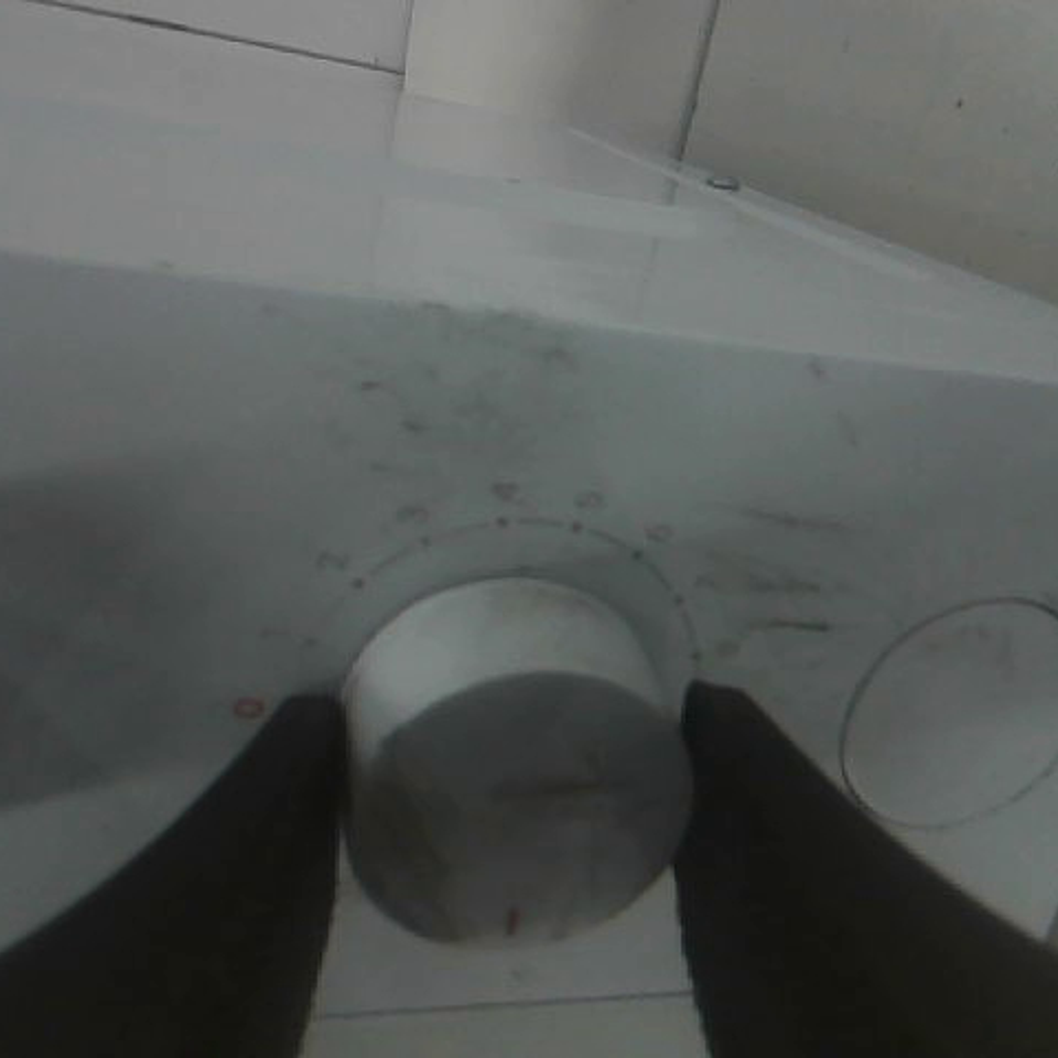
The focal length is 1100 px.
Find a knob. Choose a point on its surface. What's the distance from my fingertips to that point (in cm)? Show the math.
Where the fingertips would meet: pixel (503, 772), depth ≈ 12.0 cm
Knob: pixel (516, 772), depth ≈ 11.0 cm
Forward = object depth − fingertip depth = 11.0 − 12.0 = -1.0 cm
Right of the fingertips ≈ 0.1 cm
Down from the fingertips ≈ -0.3 cm
Straight-line distance = √(forward² + right² + down²) = √((-1.0)² + 0.1² + (-0.3)²) = 1.0 cm
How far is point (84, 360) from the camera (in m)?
0.104
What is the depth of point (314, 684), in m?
0.121
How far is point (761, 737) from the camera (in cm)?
10.4
